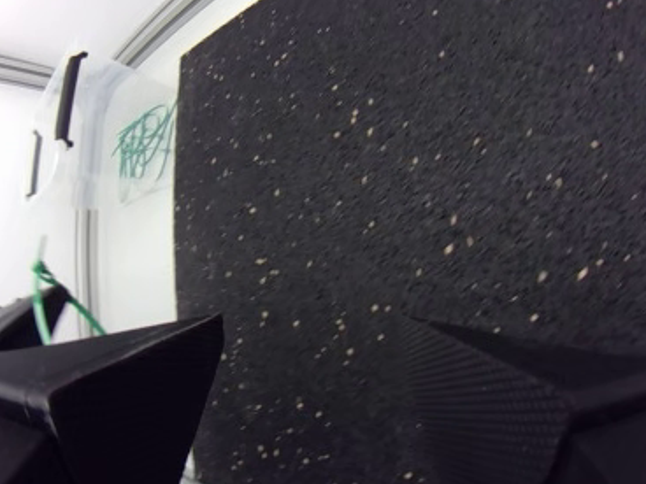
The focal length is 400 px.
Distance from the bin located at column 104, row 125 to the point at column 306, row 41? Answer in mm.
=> The segment joining the point at column 306, row 41 and the bin located at column 104, row 125 has a length of 333 mm.
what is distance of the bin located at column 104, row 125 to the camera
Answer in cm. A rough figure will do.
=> In camera coordinates, the bin located at column 104, row 125 has a depth of 49 cm.
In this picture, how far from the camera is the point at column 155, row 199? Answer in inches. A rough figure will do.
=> The camera sees the point at column 155, row 199 at a depth of 21 in.
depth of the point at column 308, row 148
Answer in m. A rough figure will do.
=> In this image, the depth of the point at column 308, row 148 is roughly 0.34 m.
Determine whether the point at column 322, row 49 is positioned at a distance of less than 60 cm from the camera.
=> yes
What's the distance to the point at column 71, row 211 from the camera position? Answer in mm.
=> The distance between the lens and the point at column 71, row 211 is 702 mm.
